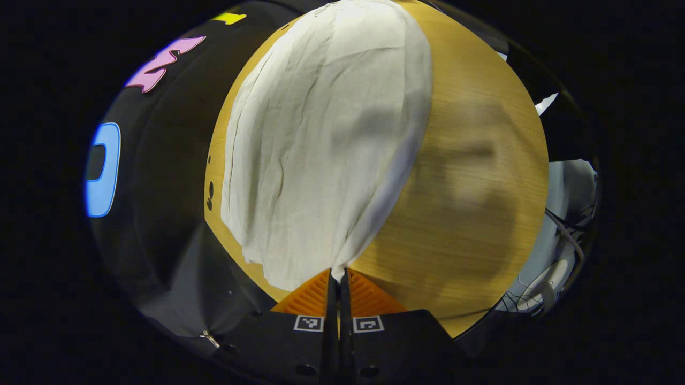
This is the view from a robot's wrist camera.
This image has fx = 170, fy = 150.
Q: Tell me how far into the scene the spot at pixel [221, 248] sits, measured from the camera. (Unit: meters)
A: About 0.540 m
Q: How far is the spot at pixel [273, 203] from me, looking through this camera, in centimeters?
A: About 19.9 cm
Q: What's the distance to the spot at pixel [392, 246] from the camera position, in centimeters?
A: About 12.5 cm
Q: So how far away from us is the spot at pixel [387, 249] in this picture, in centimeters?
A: About 12.7 cm
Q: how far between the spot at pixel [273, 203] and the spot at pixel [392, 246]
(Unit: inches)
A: About 5.8 in
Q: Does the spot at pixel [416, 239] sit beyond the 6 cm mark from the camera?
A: Yes
